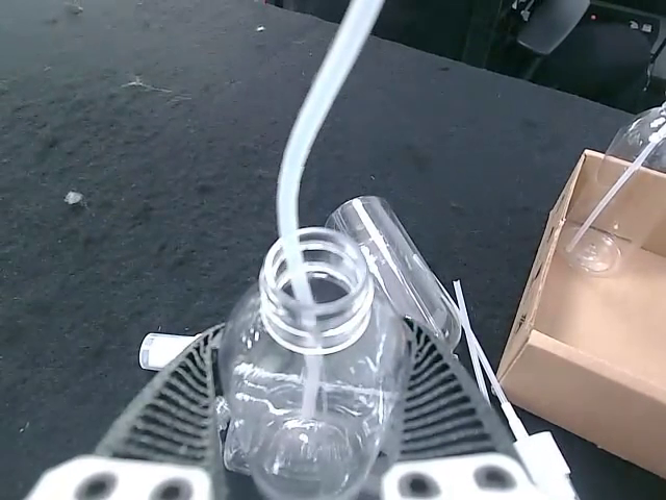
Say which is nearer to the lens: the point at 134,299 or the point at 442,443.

The point at 442,443

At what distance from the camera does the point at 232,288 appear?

25.8 centimeters

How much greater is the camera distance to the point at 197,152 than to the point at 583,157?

6.0 centimeters

